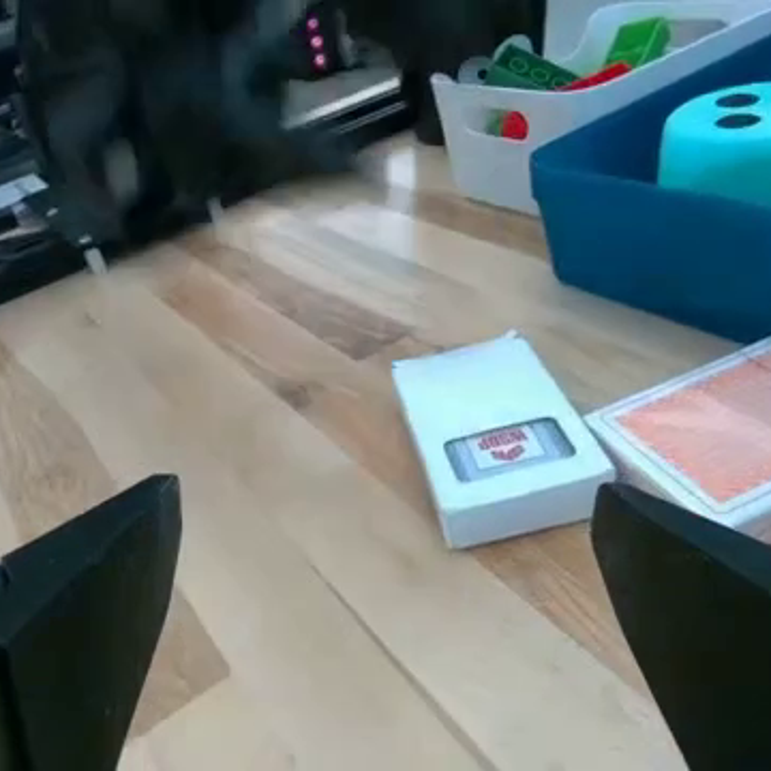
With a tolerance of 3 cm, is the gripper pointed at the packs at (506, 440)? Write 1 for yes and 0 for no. 0
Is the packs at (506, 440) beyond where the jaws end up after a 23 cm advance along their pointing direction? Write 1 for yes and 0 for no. 0
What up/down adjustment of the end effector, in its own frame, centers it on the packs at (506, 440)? down: 5.3 cm
